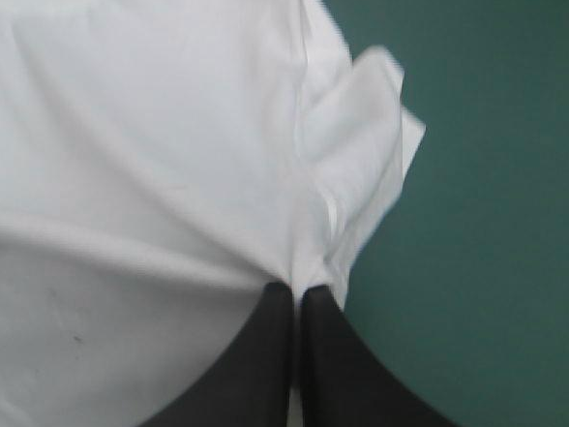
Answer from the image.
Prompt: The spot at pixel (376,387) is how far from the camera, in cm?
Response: 8 cm

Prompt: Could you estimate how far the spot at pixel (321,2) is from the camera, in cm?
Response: 33 cm

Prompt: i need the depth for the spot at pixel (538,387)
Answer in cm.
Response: 31 cm

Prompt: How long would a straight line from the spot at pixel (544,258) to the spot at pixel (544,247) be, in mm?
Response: 7 mm

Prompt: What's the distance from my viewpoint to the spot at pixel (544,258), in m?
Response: 0.31 m

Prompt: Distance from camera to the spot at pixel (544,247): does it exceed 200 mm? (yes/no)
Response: Yes

